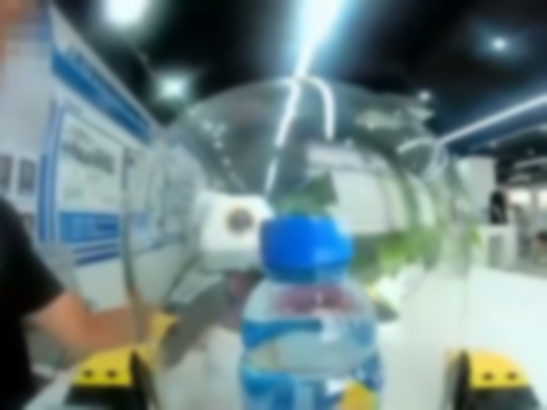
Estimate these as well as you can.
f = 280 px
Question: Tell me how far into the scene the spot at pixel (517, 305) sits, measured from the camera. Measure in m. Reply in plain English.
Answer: Looks like 0.42 metres.

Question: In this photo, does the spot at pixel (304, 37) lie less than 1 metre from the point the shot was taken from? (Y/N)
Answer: N.

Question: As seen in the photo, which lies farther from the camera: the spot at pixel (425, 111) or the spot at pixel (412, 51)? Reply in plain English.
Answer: My answer is the spot at pixel (425, 111).

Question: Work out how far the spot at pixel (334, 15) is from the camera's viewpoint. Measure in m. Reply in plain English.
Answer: Its depth is about 2.09 metres.

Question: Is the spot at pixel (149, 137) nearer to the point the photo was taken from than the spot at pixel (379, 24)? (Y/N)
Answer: N.

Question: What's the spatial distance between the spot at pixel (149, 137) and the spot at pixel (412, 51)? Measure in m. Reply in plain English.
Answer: I'd say 3.44 metres.

